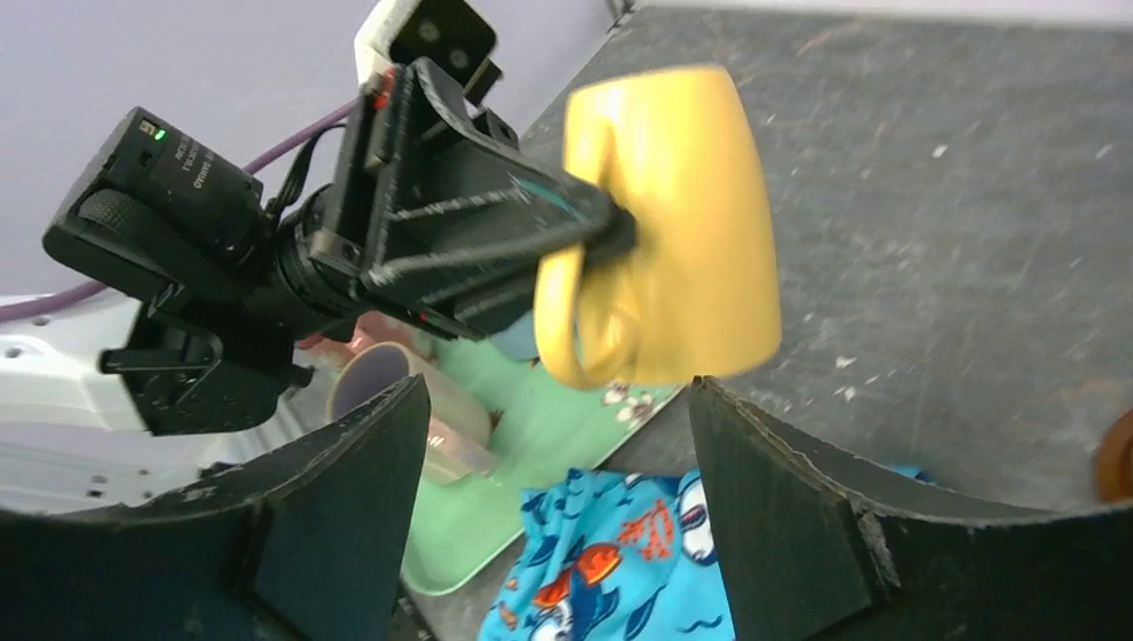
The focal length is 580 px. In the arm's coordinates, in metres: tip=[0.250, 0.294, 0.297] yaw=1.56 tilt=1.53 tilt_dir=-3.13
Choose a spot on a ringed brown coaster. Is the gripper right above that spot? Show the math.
Ringed brown coaster: pixel (1114, 450)
Spot straight below the gripper: (777, 593)
Gap right in the image ≈ 0.190 m
Gap up in the image ≈ 0.053 m
Image right, in the arm's axes = (cos(yaw), sin(yaw)) = (cos(1.56), sin(1.56)) = (0.011, 1.000)
Image up, in the arm's axes = (-sin(yaw), cos(yaw)) = (-1.000, 0.011)
Move = gap right · image right + gap up · image up = 0.190 · (0.011, 1.000) + 0.053 · (-1.000, 0.011) = (-0.051, 0.191) m
Goal = tip + move = (0.250, 0.294) + (-0.051, 0.191) = (0.199, 0.485) m
Length of the move = √((-0.051)² + 0.191²) = 0.198 m
Lined up (within 0.02 m)? 0.198 ≥ 0.02, so no
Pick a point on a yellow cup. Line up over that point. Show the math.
Yellow cup: pixel (671, 310)
Spot straight below the gripper: (777, 593)
Gap right in the image ≈ 0.024 m, ignoring height (the point only appears left of the landing spot because of the viewpoint)
Gap up in the image ≈ 0.041 m
Image right, in the arm's axes = (cos(yaw), sin(yaw)) = (cos(1.56), sin(1.56)) = (0.011, 1.000)
Image up, in the arm's axes = (-sin(yaw), cos(yaw)) = (-1.000, 0.011)
Move = gap right · image right + gap up · image up = 0.024 · (0.011, 1.000) + 0.041 · (-1.000, 0.011) = (-0.041, 0.024) m
Goal = tip + move = (0.250, 0.294) + (-0.041, 0.024) = (0.209, 0.318) m
Length of the move = √((-0.041)² + 0.024²) = 0.048 m
Lined up to begin with (within 0.02 m)? 0.048 ≥ 0.02, so no
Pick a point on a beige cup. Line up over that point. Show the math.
Beige cup: pixel (458, 457)
Spot straight below the gripper: (777, 593)
Gap right in the image ≈ -0.196 m
Gap up in the image ≈ 0.100 m
Image right, in the arm's axes = (cos(yaw), sin(yaw)) = (cos(1.56), sin(1.56)) = (0.011, 1.000)
Image up, in the arm's axes = (-sin(yaw), cos(yaw)) = (-1.000, 0.011)
Move = gap right · image right + gap up · image up = -0.196 · (0.011, 1.000) + 0.100 · (-1.000, 0.011) = (-0.102, -0.195) m
Goal = tip + move = (0.250, 0.294) + (-0.102, -0.195) = (0.148, 0.099) m
Length of the move = √((-0.102)² + (-0.195)²) = 0.220 m
Lined up to begin with (within 0.02 m)? 0.220 ≥ 0.02, so no
